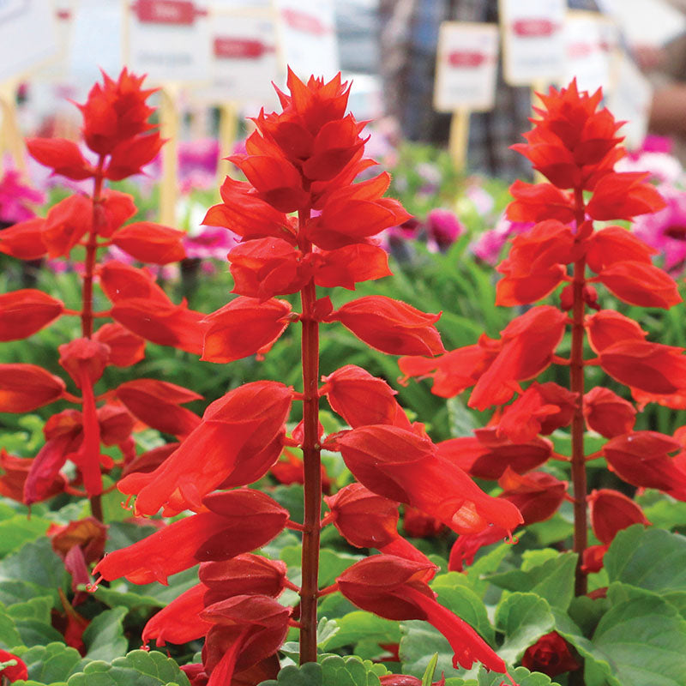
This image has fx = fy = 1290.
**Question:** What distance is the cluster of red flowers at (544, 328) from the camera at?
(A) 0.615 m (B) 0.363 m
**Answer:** B

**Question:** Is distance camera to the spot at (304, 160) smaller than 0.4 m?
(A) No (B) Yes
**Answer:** B

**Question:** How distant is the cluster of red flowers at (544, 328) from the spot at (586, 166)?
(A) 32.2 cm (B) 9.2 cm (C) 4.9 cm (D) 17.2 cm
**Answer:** C

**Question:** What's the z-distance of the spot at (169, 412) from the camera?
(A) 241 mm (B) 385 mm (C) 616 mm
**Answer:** B

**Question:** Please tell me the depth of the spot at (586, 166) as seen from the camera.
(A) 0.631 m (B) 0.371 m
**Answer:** B

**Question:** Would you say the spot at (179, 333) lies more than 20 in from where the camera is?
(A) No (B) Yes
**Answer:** A

